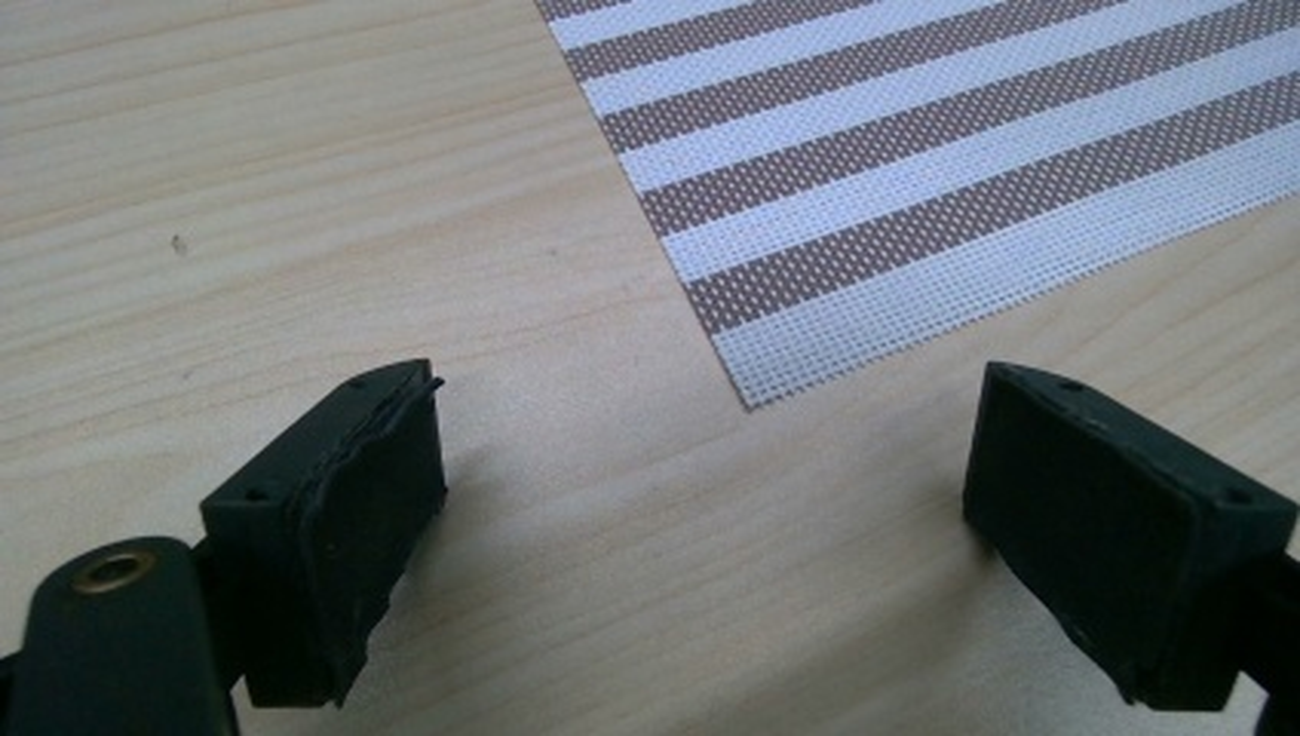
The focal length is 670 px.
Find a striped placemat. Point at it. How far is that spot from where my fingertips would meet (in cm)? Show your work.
Where the fingertips would meet: at (706, 412), depth ~ 11.4 cm
Striped placemat: at (899, 161), depth ~ 13.4 cm
Forward = object depth - fingertip depth = 13.4 - 11.4 = 2.0 cm
Right of the fingertips ~ 4.1 cm
Down from the fingertips ~ -4.9 cm
Straight-line distance = sqrt(forward**2 + right**2 + down**2) = sqrt(2.0**2 + 4.1**2 + (-4.9)**2) = 6.7 cm
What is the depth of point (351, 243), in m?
0.124
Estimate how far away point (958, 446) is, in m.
0.106
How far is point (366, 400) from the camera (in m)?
0.079
